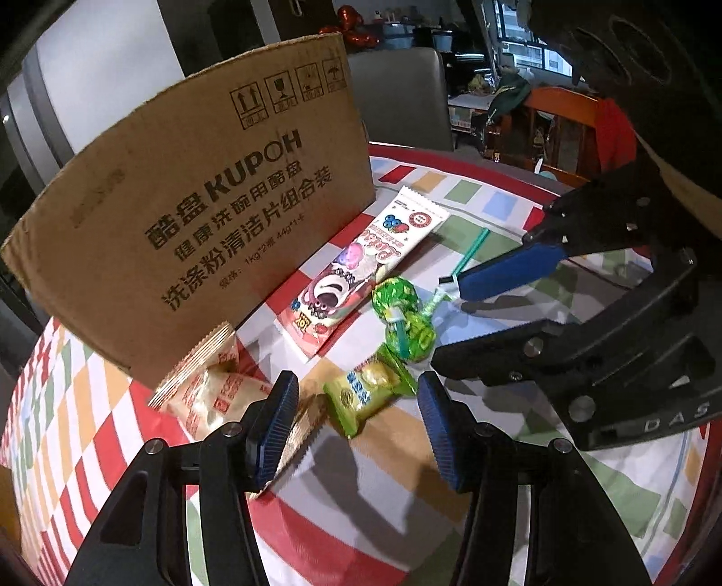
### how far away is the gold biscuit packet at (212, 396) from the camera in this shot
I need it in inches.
From the viewpoint of this photo, the gold biscuit packet at (212, 396) is 4.3 in away.

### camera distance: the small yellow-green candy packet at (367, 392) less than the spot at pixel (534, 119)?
yep

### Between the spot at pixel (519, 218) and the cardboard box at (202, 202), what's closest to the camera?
Looking at the spot at pixel (519, 218) and the cardboard box at (202, 202), what sits nearer the lens is the cardboard box at (202, 202).

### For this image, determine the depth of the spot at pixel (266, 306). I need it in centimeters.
The spot at pixel (266, 306) lies at roughly 18.4 cm from the camera.

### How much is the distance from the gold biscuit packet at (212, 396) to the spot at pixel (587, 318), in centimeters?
The spot at pixel (587, 318) lies at a distance from the gold biscuit packet at (212, 396) of about 21.5 cm.

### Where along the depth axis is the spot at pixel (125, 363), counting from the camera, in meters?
In camera coordinates, the spot at pixel (125, 363) has a depth of 0.114 m.

